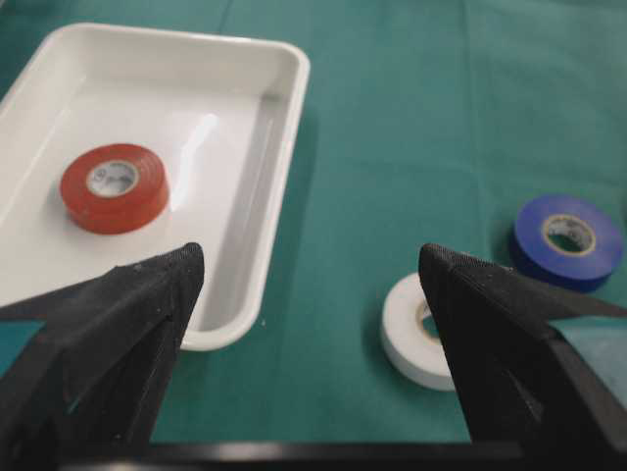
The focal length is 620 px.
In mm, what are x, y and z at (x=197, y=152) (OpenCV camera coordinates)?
(-83, -61, 489)

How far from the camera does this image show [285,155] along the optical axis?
43.2 cm

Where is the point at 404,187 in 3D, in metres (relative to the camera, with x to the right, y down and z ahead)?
(0.076, -0.032, 0.473)

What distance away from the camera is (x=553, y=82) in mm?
563

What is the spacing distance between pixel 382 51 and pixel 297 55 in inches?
4.56

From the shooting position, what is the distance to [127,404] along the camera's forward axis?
0.129 metres

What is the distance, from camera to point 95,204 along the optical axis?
42.5cm

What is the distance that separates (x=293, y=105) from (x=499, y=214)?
0.172 metres

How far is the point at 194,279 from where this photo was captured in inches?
6.31

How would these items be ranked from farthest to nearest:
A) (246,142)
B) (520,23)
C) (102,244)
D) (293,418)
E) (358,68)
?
1. (520,23)
2. (358,68)
3. (246,142)
4. (102,244)
5. (293,418)

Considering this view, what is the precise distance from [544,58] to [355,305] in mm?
339

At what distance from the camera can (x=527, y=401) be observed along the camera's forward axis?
0.122 m

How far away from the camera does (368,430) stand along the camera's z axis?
0.352 m

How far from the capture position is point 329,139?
1.652ft

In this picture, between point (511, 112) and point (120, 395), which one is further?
point (511, 112)

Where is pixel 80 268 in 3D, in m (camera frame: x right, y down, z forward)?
(-0.148, 0.025, 0.416)

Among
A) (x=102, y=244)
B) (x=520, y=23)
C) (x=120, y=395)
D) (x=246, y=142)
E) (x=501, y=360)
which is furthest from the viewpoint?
(x=520, y=23)

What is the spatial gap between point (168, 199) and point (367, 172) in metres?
0.152

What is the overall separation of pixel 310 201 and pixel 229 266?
82 millimetres

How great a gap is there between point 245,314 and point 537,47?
42.0 cm

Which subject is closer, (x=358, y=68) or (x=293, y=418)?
(x=293, y=418)

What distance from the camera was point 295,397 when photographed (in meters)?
0.363
